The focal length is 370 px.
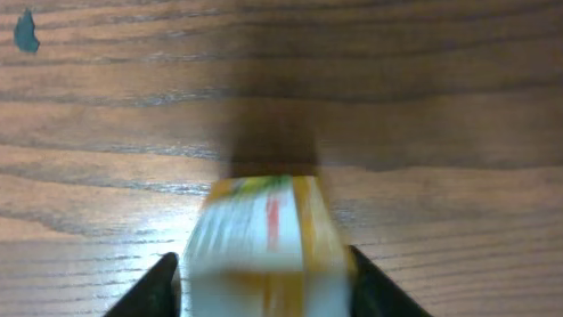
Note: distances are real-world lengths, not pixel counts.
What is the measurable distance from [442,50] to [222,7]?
8.4cm

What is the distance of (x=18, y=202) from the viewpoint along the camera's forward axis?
0.142 meters

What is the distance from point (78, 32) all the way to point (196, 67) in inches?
1.91

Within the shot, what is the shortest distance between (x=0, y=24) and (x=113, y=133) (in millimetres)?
62

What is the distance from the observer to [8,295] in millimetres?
146

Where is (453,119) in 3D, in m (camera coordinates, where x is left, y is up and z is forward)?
(-0.064, 0.015, 0.144)

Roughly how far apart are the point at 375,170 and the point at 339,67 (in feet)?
0.136

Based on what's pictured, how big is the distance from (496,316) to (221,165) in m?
0.123

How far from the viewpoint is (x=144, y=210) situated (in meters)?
0.144

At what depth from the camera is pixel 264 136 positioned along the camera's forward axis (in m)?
0.142

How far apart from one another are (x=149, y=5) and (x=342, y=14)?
0.073 meters

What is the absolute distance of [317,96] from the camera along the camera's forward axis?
0.141 m

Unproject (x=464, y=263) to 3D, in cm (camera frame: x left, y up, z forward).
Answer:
(-7.1, -4.1, 15.1)

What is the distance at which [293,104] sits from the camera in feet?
0.464

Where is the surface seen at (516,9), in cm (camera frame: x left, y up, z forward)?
(-8.6, 5.5, 14.1)

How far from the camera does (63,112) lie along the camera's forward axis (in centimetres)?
13.9

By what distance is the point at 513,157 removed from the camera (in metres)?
0.147

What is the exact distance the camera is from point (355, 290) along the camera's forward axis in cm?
8.2
